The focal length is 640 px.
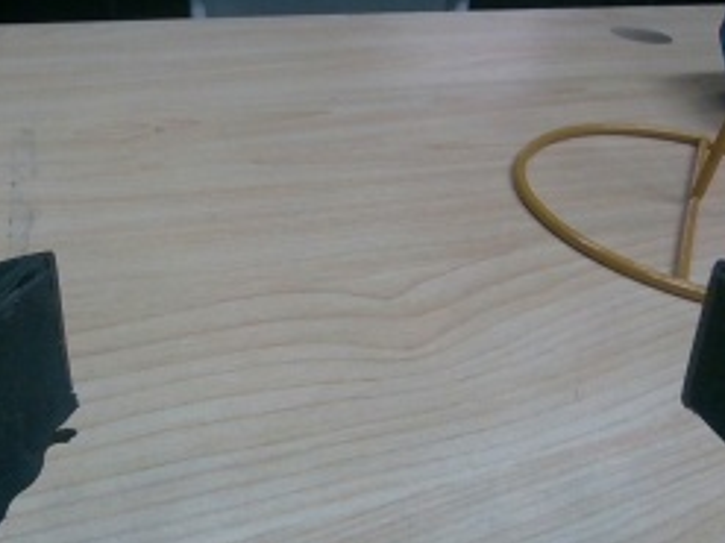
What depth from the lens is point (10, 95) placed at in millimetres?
335

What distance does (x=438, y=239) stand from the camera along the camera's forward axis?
25.4 centimetres

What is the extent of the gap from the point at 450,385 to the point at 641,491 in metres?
0.06

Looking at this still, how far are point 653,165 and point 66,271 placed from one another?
0.919 feet

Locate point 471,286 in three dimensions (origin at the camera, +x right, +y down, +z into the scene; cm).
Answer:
(3.8, 0.5, 23.0)

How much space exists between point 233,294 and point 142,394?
0.05 m

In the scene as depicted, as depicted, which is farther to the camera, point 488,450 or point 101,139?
point 101,139

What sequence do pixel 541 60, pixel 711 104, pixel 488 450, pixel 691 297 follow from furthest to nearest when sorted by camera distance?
pixel 541 60
pixel 711 104
pixel 691 297
pixel 488 450

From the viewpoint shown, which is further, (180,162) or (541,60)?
(541,60)

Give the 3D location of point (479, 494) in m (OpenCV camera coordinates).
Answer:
(0.029, 0.055, 0.160)

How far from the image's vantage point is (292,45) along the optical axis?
0.44 meters

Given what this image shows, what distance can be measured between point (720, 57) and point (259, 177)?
0.41 meters

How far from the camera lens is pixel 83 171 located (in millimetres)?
274

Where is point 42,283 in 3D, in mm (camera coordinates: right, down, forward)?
(-41, 2, 79)

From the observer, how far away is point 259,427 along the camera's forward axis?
169 mm

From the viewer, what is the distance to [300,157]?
303mm

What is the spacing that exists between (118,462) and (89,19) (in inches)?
63.60

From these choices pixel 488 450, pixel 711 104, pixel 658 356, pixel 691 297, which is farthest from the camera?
pixel 711 104

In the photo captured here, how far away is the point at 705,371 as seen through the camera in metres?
0.09

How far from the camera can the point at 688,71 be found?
46.9 centimetres

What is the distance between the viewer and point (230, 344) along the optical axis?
0.636 ft

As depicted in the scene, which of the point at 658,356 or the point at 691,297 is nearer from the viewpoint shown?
the point at 658,356

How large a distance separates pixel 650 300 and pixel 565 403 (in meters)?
0.07
